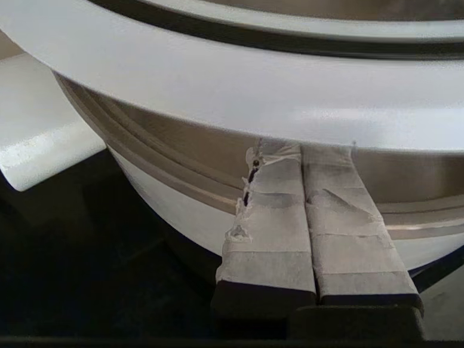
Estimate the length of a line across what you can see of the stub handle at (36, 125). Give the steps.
Real size: about 6.5 cm
Opposite edges: (2, 60), (60, 171)
Size in the image = sqrt((60 - 2)^2 + (171 - 60)^2) = 125 px
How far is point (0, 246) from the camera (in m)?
0.236
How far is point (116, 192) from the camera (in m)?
0.258
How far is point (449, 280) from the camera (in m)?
0.238
